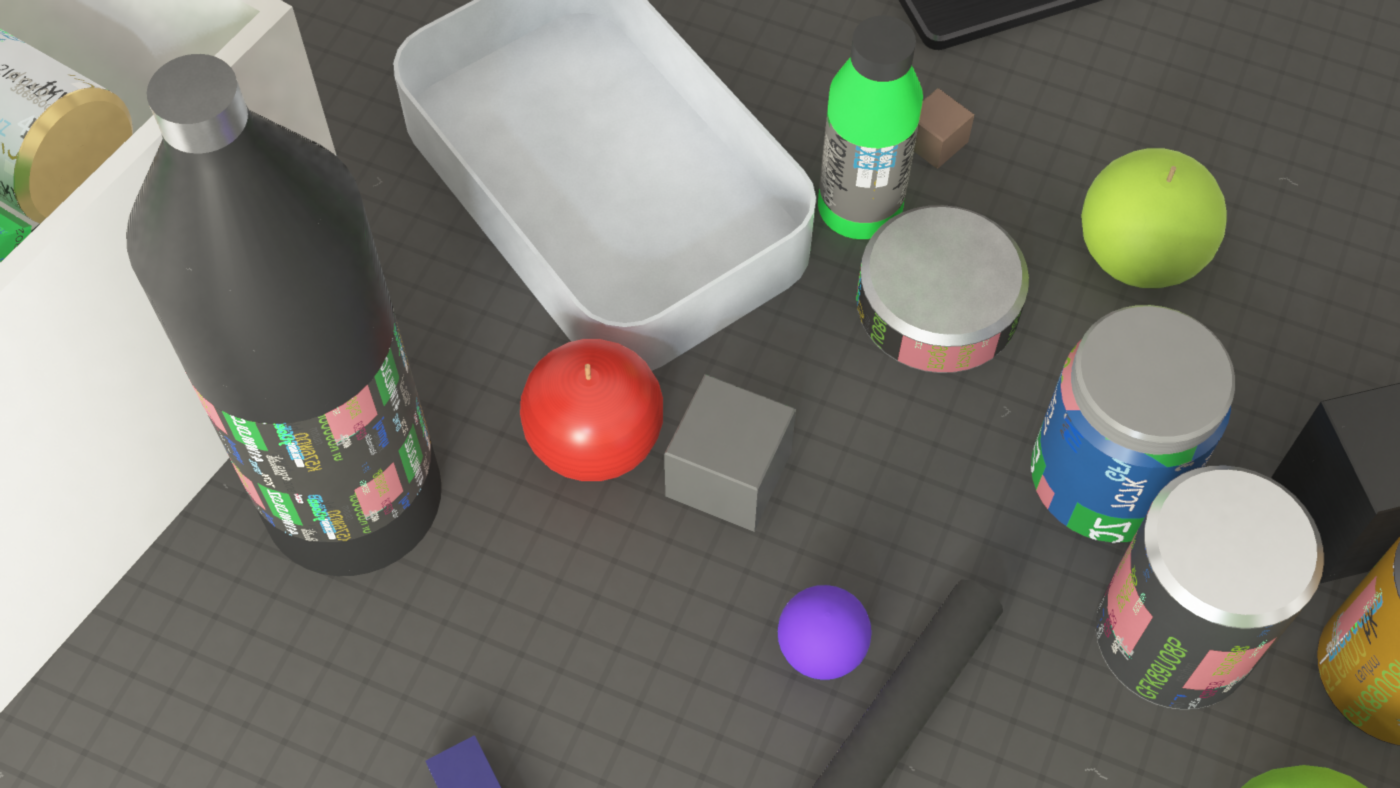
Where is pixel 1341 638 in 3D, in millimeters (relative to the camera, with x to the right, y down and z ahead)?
(287, 109, 776)

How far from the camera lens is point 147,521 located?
2.705ft

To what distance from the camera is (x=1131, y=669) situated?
785 mm

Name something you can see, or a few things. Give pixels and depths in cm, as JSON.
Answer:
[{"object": "bottle", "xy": [870, 130], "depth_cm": 84.5}]

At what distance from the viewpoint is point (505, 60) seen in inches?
38.62

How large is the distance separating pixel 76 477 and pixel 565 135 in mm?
334

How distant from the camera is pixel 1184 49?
0.990 metres

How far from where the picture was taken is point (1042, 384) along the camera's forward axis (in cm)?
88.3

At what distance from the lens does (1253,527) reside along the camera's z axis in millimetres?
724

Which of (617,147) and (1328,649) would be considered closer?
(1328,649)

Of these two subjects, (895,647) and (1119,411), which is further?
(895,647)

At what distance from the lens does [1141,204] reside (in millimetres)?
861

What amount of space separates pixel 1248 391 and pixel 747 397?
26.3cm

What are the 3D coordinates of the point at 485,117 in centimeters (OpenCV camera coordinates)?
(-11.9, -15.3, 96.1)

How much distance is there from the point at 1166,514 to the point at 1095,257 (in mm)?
207

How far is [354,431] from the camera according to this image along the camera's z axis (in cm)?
72.0

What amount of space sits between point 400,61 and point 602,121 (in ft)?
0.375
